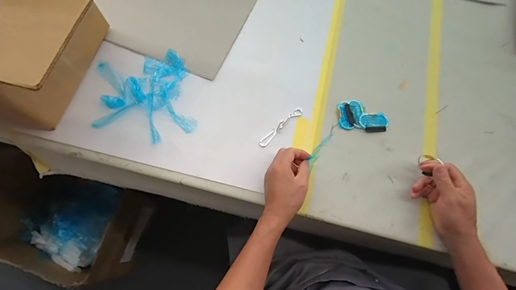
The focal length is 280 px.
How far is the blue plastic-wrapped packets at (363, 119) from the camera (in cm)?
53.5
